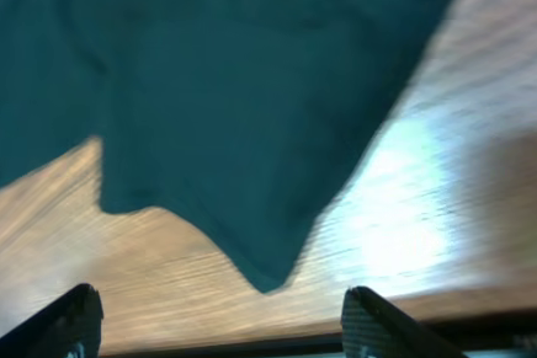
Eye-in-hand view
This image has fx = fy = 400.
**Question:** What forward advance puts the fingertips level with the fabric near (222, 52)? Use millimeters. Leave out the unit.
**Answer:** 140

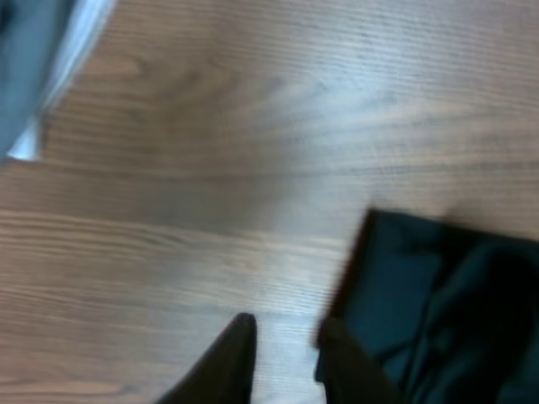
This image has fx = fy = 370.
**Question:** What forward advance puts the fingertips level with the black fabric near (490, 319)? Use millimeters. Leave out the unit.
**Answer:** 153

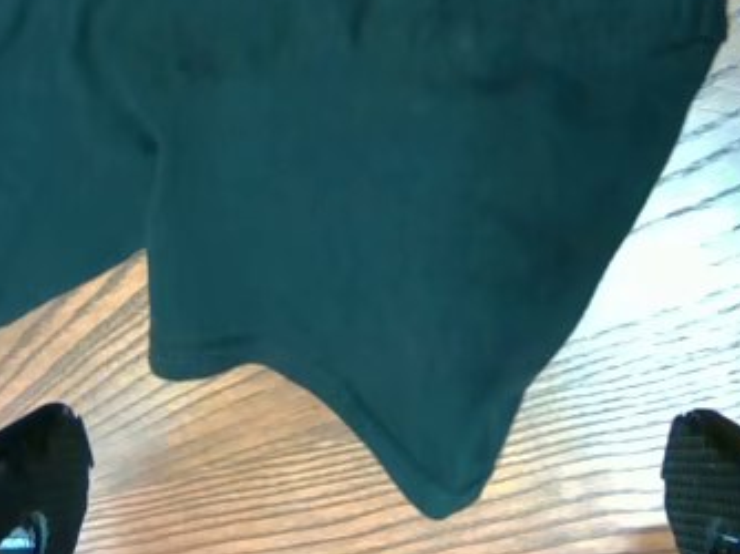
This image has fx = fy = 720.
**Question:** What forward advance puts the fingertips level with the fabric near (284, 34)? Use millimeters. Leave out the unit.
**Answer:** 147

